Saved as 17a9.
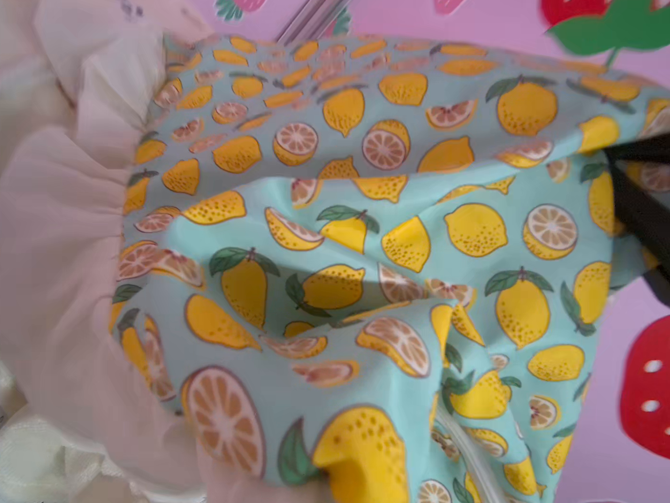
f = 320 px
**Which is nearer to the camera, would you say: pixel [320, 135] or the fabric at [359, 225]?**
The fabric at [359, 225] is nearer the lens.

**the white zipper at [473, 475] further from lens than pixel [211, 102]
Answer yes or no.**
No

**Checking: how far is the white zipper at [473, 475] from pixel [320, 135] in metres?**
My estimate is 0.152 metres.

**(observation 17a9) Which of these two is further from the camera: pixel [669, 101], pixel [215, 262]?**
Pixel [669, 101] lies farther out.

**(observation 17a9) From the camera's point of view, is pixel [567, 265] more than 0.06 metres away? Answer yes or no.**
Yes

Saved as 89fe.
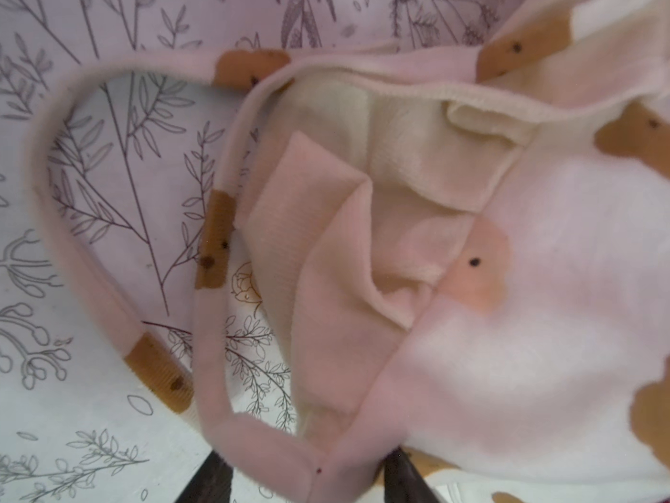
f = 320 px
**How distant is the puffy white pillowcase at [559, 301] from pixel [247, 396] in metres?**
The distance is about 0.113 metres.

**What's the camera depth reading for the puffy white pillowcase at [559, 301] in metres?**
That's 0.087 metres.

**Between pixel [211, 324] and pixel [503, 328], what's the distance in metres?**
Straight line: 0.089 metres.

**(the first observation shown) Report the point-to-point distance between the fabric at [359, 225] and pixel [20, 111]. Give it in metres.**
~0.208 metres

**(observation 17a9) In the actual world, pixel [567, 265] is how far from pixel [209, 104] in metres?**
roughly 0.213 metres

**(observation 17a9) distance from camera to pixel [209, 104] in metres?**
0.209 metres from the camera.

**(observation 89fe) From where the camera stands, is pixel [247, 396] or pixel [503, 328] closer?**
Closer: pixel [503, 328]

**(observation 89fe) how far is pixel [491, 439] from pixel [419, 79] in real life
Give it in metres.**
Just about 0.099 metres.

